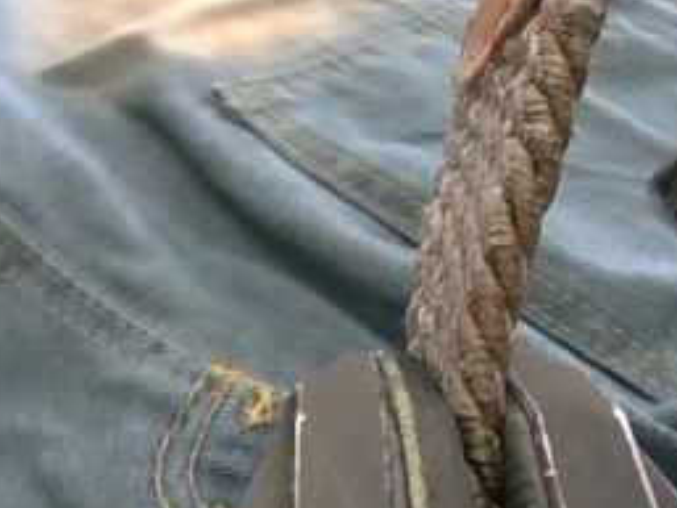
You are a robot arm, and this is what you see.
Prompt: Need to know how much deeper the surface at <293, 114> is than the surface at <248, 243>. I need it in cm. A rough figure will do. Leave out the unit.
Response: 4

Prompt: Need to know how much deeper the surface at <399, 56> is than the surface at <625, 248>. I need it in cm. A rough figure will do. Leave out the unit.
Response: 8

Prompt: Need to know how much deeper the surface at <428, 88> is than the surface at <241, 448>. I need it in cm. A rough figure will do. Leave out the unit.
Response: 10

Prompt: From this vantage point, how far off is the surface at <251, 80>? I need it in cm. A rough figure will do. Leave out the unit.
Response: 31

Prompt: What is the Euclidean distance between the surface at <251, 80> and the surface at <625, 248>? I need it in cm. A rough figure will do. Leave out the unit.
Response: 12

